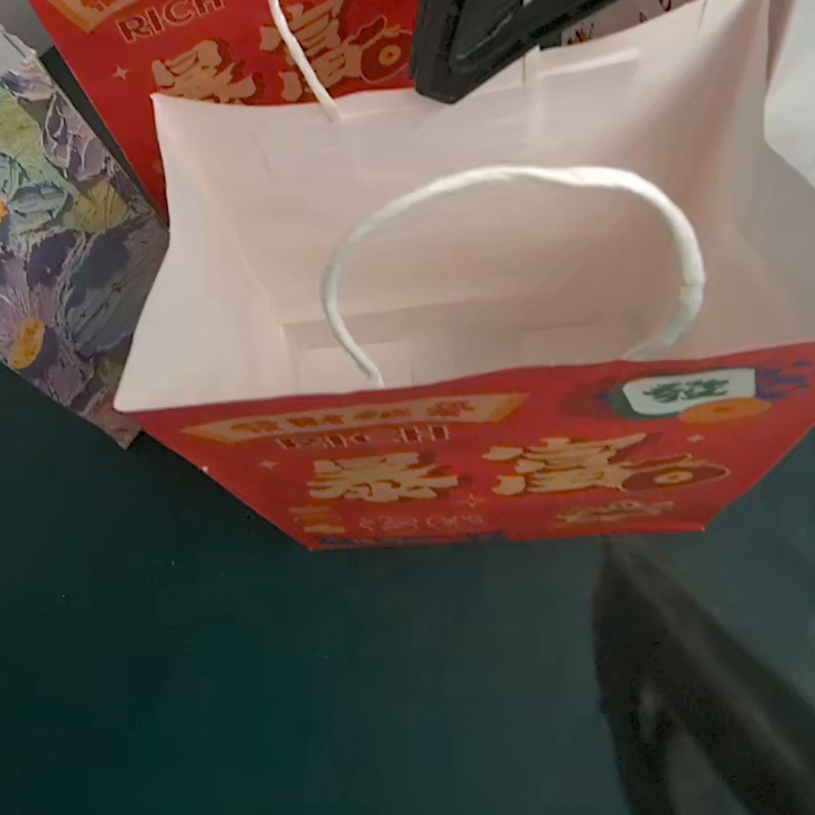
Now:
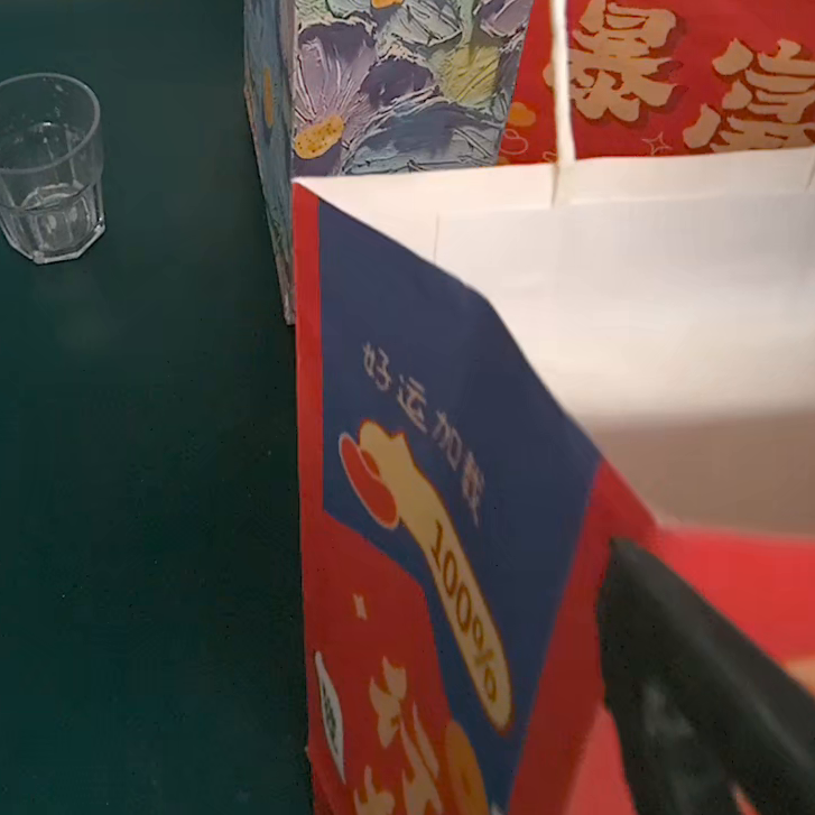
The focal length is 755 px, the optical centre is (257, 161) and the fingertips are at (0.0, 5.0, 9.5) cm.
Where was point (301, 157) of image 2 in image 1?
[25, 367]
